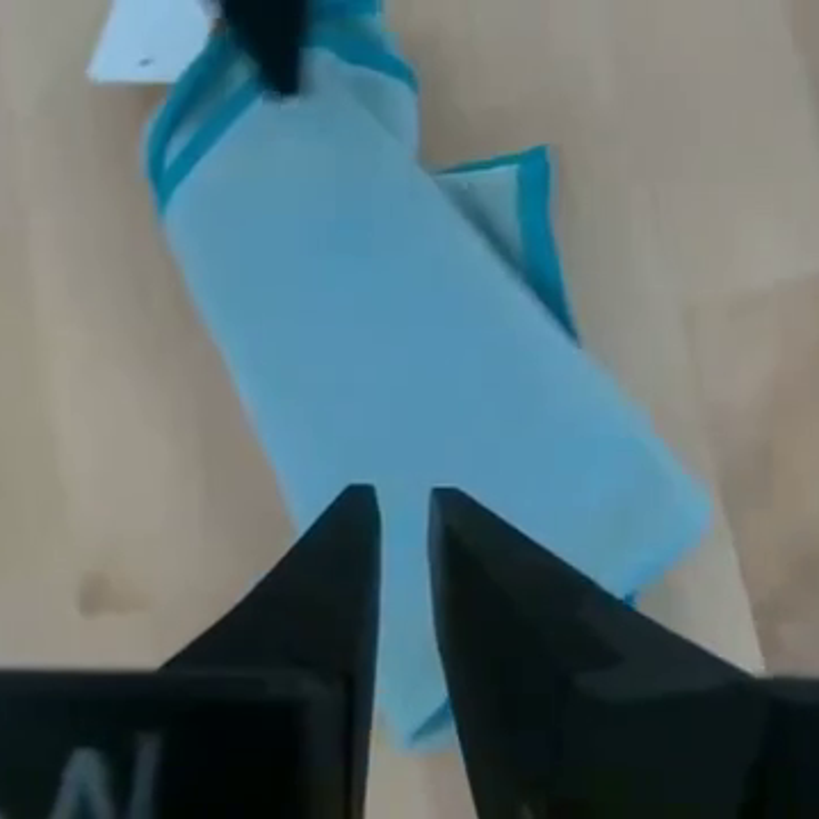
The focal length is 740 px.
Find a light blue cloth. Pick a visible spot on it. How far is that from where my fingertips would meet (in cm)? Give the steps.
Where the fingertips would meet: at (404, 538), depth ≈ 10.9 cm
Light blue cloth: at (372, 274), depth ≈ 20.2 cm
Forward = object depth - fingertip depth = 20.2 - 10.9 = 9.3 cm
Right of the fingertips ≈ 0.0 cm
Down from the fingertips ≈ -5.6 cm
Straight-line distance = sqrt(forward^2 + right^2 + down^2) = sqrt(9.3^2 + 0.0^2 + (-5.6)^2) = 10.9 cm
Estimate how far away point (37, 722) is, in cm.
3.5
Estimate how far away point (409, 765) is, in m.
0.202
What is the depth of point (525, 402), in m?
0.190
